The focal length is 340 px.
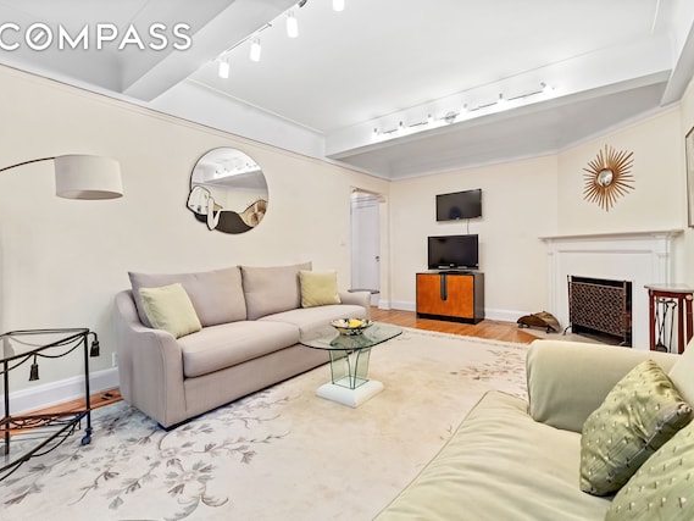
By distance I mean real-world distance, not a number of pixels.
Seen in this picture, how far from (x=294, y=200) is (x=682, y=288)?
3.99 metres

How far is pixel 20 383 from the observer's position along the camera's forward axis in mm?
2450

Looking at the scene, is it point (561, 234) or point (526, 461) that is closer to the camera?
point (526, 461)

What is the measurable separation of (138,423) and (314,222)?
3080 millimetres

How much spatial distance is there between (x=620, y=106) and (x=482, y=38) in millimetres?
1914

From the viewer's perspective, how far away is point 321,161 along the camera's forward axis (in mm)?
4878

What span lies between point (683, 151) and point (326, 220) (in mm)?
3912

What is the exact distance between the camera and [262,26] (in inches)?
82.5

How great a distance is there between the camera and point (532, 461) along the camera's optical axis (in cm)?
101

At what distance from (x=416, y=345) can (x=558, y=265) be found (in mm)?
2290

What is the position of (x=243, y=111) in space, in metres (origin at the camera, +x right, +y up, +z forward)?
(-1.14, 1.65, 3.86)

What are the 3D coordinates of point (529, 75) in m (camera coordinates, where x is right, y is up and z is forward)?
(1.75, 1.76, 3.18)

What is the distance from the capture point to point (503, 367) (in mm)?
2994

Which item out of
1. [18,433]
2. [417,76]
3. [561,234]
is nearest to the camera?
[18,433]

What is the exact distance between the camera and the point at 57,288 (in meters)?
2.63

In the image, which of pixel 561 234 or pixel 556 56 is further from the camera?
pixel 561 234

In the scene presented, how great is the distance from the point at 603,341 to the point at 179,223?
473 centimetres

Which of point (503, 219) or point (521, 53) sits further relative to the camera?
point (503, 219)

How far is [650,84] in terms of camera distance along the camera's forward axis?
9.38 ft

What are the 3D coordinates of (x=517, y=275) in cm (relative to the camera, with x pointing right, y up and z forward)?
(252, -22, 493)

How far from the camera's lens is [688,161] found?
2.79m

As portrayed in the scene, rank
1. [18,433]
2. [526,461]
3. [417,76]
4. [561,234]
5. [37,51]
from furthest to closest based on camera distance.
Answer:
[561,234]
[417,76]
[37,51]
[18,433]
[526,461]

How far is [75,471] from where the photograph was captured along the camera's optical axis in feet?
5.76
